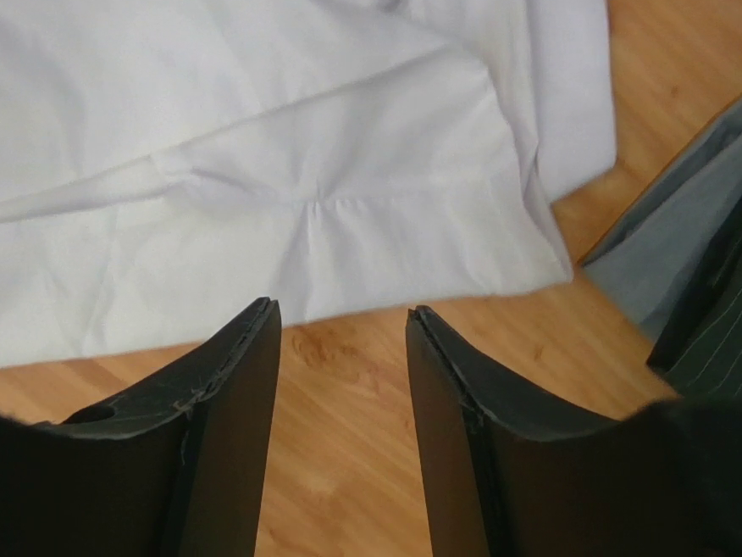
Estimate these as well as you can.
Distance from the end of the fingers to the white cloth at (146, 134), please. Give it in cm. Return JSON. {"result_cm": 21.4}
